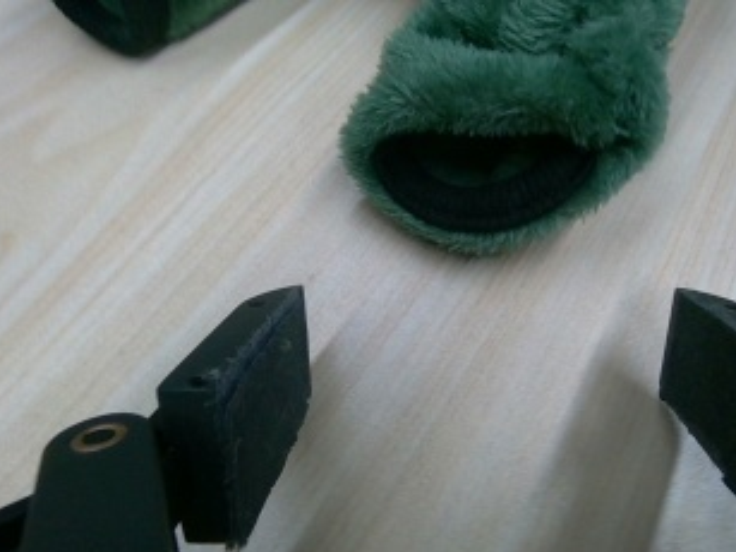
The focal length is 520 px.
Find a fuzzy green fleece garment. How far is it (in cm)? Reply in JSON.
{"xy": [502, 128], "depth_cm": 10.2}
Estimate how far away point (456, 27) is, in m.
0.108
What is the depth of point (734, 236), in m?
0.124
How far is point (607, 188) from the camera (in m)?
0.106
